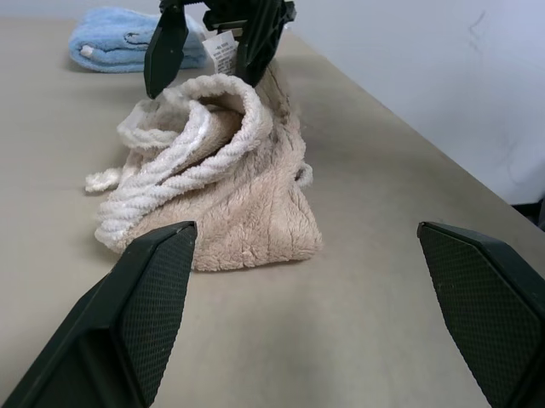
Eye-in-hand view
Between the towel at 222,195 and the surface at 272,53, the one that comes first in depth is the towel at 222,195.
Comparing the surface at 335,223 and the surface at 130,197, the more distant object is the surface at 335,223.
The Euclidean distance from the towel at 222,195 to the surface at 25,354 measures 101 millimeters.
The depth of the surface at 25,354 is 125 millimeters.
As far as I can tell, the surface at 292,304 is 145 millimeters from the camera.
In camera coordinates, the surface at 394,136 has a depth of 300 millimeters.
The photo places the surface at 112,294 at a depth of 62 millimeters.
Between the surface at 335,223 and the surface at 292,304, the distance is 64 millimeters.
